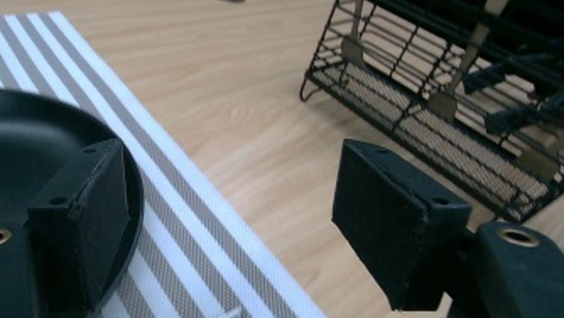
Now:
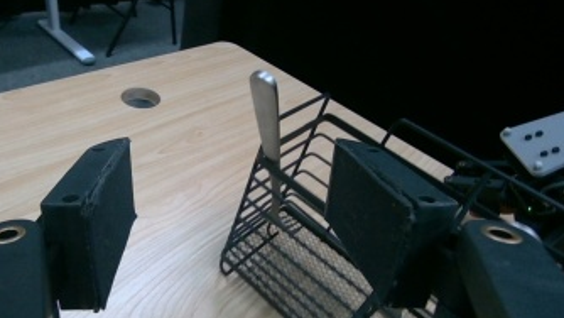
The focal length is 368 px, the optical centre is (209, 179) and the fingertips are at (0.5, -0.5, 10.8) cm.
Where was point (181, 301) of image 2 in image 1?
[268, 110]
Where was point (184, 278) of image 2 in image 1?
[271, 98]
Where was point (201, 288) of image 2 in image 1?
[284, 105]
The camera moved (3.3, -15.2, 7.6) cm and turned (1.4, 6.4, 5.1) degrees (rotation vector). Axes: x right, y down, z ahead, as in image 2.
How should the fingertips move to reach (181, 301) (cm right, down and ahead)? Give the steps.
In image 1: (268, 110)
Lens distortion: small
Corrected for the turn = (268, 110) rotated by (-1.4, -6.4, -5.1) degrees = (220, 117)
Parallax in y = 117 - 301 = -184 px
Pixels from centre = 117 - 179 = -62 px
Depth = (focal length * move down - pixels from centre * move ahead) / parallax = (368 * (-15.2) - (-62) * 7.6) / (-184) = (-5593.6 - (-471.2)) / (-184) = -5122.4 / (-184) = 27.8 cm
Right of the camera = (x - centre x) * depth / focal length = (181 - 209) * 27.8 / 368 = -2.1 cm
Down from the camera = (y - centre y) * depth / focal length = (301 - 179) * 27.8 / 368 = 9.2 cm
From the fingertips = (right, down, depth) - fingertips = (-2.1, 9.2, 27.8) - (0.5, -0.5, 10.8) = (-2.6, 9.7, 17.0) cm
Between the fingers? no
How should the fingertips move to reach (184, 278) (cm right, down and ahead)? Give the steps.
In image 1: (271, 98)
Lens distortion: small
Corrected for the turn = (271, 98) rotated by (-1.4, -6.4, -5.1) degrees = (222, 105)
Parallax in y = 105 - 278 = -173 px
Pixels from centre = 105 - 179 = -74 px
Depth = (focal length * move down - pixels from centre * move ahead) / parallax = (368 * (-15.2) - (-74) * 7.6) / (-173) = (-5593.6 - (-562.4)) / (-173) = -5031.2 / (-173) = 29.1 cm
Right of the camera = (x - centre x) * depth / focal length = (184 - 209) * 29.1 / 368 = -2.0 cm
Down from the camera = (y - centre y) * depth / focal length = (278 - 179) * 29.1 / 368 = 7.8 cm
From the fingertips = (right, down, depth) - fingertips = (-2.0, 7.8, 29.1) - (0.5, -0.5, 10.8) = (-2.5, 8.3, 18.3) cm
Between the fingers? no
